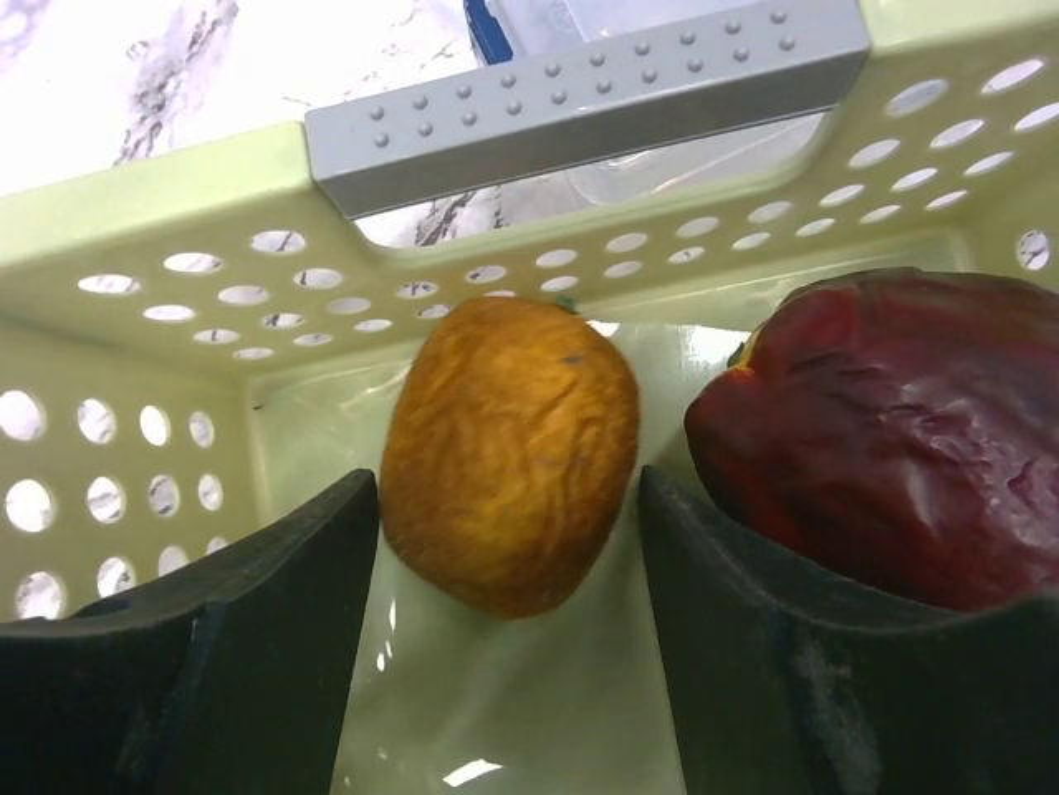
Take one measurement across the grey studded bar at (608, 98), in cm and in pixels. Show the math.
True size ≈ 7.8 cm
Edge pixels: (309, 168), (867, 38)
Apparent size = √((867 − 309)² + (168 − 38)²) = 573 px
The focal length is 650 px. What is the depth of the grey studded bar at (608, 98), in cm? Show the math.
Depth = focal length × true size / apparent size = 650 × 7.8 / 573 = 8.8 cm
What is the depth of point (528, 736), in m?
0.158
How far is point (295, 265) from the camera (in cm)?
11.4
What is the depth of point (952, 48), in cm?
9.0
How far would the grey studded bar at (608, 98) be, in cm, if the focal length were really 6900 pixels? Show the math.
Depth = focal length × true size / apparent size = 6900 × 7.8 / 573 = 93.9 cm
